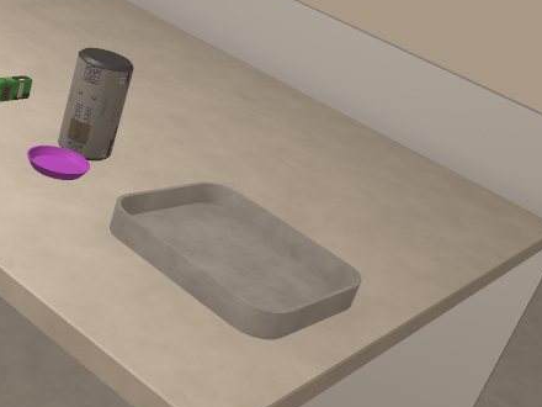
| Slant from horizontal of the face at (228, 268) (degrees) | 0 |
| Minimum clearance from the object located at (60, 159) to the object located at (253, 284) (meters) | 0.08 |
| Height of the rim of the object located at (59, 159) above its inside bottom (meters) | 0.01 |
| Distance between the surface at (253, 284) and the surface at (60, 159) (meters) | 0.29 |
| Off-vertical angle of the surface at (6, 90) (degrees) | 0 |
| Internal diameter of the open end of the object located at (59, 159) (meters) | 0.07 |
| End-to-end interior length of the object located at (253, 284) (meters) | 0.23 |
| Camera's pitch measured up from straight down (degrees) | 68 |
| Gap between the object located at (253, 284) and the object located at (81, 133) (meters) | 0.12 |
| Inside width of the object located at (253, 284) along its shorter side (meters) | 0.18 |
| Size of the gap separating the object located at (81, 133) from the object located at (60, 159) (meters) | 0.01 |
